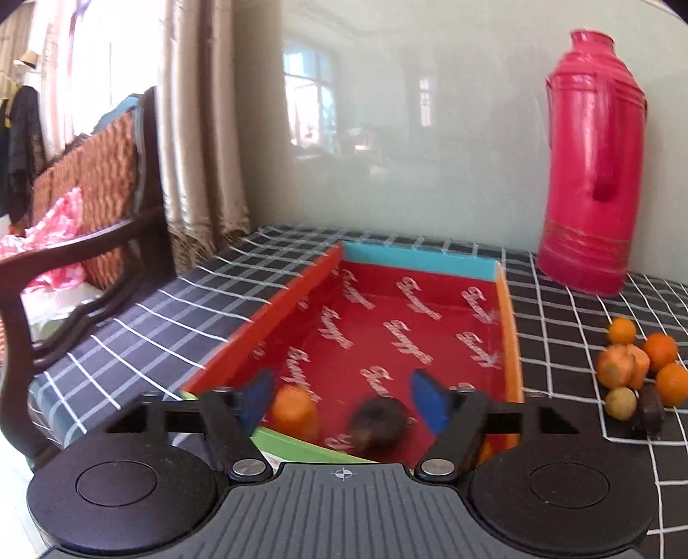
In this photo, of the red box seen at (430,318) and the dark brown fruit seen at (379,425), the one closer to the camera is the dark brown fruit.
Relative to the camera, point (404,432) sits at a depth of 16 centimetres.
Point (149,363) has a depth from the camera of 25 centimetres.
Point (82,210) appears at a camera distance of 74 centimetres.
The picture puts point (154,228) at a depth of 62 centimetres.
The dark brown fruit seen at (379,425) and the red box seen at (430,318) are 16 centimetres apart.
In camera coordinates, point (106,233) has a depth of 50 centimetres.
